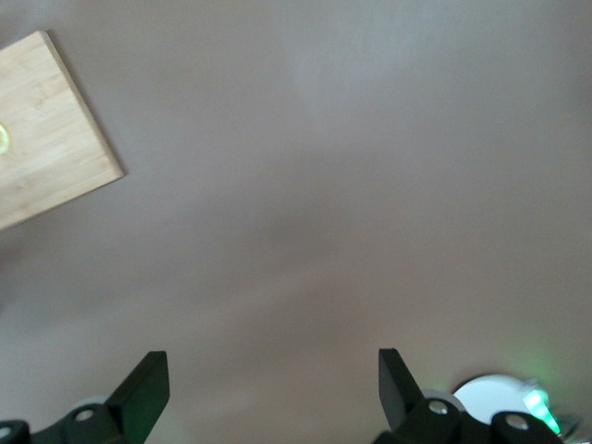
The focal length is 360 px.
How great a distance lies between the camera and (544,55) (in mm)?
486

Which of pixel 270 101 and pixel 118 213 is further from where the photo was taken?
pixel 118 213

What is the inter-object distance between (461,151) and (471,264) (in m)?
0.188

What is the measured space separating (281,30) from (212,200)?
28.1 cm

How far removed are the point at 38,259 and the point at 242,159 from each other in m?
0.443

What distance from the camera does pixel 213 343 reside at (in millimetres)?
688

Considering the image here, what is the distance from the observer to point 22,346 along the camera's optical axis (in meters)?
0.738

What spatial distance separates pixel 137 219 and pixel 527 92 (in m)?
0.642

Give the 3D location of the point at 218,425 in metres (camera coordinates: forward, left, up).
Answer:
(0.754, 0.169, -0.428)

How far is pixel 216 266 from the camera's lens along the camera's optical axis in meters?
0.635

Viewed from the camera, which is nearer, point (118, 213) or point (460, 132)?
point (460, 132)

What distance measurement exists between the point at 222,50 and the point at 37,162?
360mm

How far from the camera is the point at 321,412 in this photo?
0.715 m

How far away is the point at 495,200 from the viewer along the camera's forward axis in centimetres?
55.3

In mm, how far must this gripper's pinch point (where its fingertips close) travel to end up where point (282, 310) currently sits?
495

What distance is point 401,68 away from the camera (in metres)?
0.509

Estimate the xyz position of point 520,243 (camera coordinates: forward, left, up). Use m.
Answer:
(0.570, -0.356, -0.033)

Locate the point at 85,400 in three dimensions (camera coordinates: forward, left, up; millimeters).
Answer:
(771, 463, -384)

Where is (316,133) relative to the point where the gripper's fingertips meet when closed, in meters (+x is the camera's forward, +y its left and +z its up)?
(0.384, -0.039, 0.197)

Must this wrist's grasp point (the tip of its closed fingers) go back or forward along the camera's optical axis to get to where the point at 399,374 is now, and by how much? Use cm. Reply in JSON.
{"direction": "back", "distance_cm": 4.0}

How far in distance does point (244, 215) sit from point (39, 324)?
49.6 centimetres

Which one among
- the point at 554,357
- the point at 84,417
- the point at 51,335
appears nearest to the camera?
the point at 84,417

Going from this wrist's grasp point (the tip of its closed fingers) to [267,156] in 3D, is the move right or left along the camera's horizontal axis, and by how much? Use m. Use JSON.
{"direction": "left", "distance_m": 0.037}

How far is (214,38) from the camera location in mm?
519

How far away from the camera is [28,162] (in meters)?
0.587

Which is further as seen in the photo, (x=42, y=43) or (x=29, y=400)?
(x=29, y=400)

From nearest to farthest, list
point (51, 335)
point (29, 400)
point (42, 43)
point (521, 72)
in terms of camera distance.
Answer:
point (521, 72) < point (42, 43) < point (51, 335) < point (29, 400)
